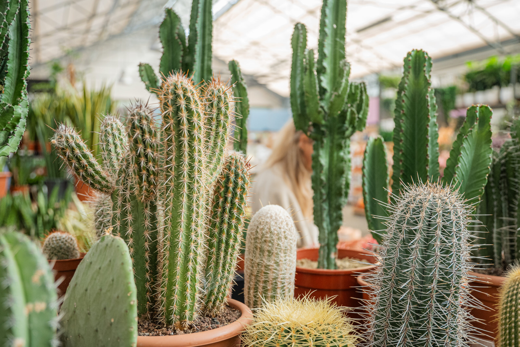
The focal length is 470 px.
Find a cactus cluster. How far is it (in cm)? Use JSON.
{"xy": [171, 195], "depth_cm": 86.5}
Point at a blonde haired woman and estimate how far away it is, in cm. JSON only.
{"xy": [288, 182], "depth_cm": 254.1}
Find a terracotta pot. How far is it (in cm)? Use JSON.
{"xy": [332, 279], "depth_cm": 117.2}
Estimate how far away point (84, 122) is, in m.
3.21
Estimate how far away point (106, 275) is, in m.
0.75
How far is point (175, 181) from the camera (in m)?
0.86
